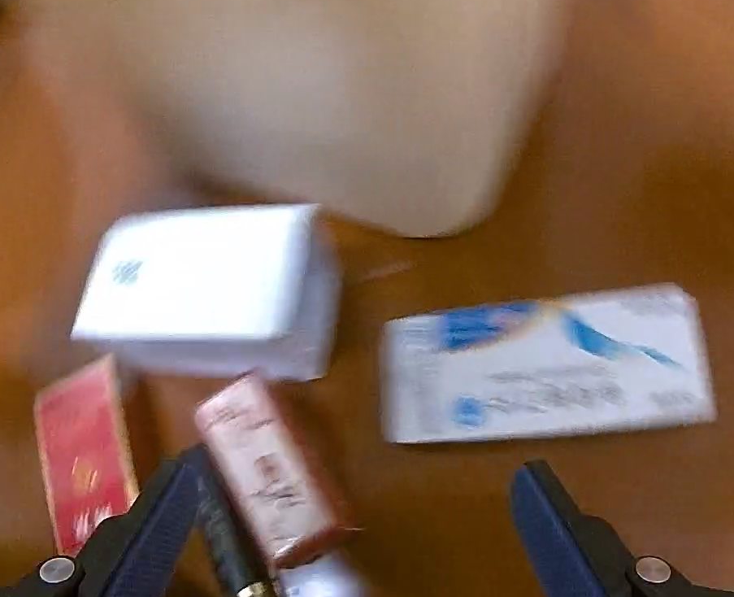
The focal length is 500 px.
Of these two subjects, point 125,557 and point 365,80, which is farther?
point 365,80

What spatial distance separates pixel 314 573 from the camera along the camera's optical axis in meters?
0.187

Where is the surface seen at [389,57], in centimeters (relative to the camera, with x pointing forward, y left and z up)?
(14.3, -0.7, 7.3)

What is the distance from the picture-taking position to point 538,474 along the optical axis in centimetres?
10.1

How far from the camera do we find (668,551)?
16.2 cm

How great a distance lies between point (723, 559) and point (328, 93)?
0.242 metres

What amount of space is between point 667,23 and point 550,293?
0.244 meters

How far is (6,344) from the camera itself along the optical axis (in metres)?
0.278

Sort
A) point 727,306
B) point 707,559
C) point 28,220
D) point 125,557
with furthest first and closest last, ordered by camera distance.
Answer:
1. point 28,220
2. point 727,306
3. point 707,559
4. point 125,557

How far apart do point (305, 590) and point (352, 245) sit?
159 mm

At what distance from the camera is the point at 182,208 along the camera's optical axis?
289 mm

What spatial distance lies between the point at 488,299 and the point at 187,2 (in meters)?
0.172

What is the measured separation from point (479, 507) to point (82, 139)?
0.377 m

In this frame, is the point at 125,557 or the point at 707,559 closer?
the point at 125,557

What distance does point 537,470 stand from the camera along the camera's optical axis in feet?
0.335

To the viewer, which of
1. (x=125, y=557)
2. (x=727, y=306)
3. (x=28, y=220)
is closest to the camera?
(x=125, y=557)

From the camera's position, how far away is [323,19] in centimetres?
13.5

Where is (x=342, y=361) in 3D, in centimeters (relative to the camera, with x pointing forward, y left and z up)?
(22.5, 1.1, -2.8)

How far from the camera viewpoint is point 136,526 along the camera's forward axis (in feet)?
0.268

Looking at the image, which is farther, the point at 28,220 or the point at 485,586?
the point at 28,220

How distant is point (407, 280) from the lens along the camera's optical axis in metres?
0.235

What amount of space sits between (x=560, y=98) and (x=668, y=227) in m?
0.097

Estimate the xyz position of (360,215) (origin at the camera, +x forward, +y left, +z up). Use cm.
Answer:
(24.3, 0.3, 3.9)
